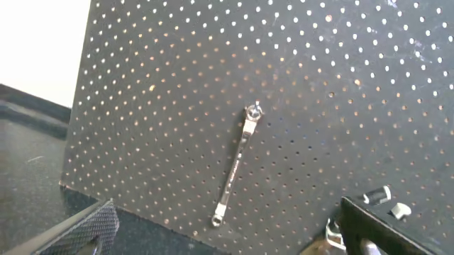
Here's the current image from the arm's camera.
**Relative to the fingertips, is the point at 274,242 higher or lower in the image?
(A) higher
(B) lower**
(B)

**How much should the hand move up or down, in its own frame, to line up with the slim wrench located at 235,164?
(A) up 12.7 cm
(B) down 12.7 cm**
(B)

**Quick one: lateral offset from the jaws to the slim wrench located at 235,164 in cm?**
Right 0.6 cm.

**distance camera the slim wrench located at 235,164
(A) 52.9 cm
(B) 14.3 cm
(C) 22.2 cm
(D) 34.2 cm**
(D)

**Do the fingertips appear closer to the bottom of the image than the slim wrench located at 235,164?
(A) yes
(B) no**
(A)

